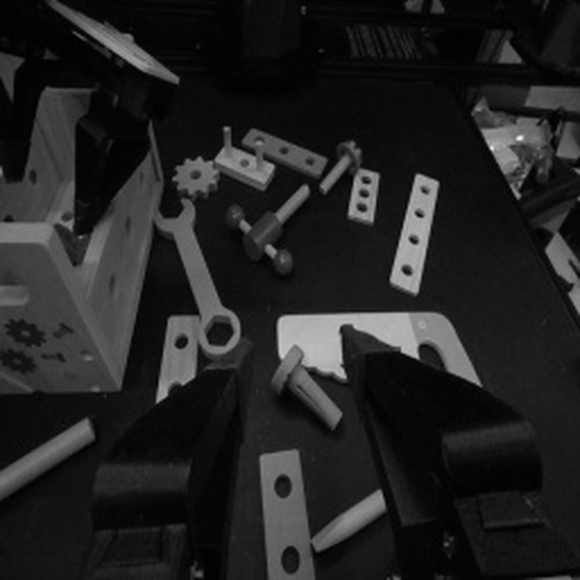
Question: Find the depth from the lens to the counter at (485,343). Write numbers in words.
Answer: Thirty centimetres

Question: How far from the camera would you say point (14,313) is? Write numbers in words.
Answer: Twenty-one centimetres

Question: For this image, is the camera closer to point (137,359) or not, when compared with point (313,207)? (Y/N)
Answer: Y

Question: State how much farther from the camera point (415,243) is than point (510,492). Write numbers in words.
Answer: Twenty-nine centimetres

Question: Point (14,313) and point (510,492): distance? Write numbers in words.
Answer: Twenty-five centimetres

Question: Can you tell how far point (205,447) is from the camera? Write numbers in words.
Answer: Eight centimetres

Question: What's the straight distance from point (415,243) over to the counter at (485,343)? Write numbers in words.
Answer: Ten centimetres

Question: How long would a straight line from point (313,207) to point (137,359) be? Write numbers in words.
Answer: Twenty centimetres

